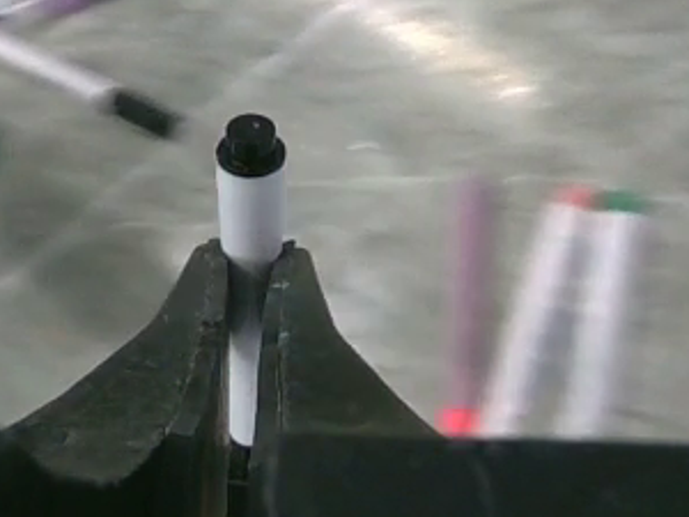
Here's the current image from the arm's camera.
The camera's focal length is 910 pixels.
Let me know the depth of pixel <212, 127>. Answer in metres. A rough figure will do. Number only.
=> 0.35
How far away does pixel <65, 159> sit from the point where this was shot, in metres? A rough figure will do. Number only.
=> 0.38
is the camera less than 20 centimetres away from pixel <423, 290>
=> Nope
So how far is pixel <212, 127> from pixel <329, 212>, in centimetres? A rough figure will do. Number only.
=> 6
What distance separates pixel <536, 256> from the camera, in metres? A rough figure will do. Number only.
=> 0.31
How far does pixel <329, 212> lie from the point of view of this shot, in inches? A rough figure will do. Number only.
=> 13
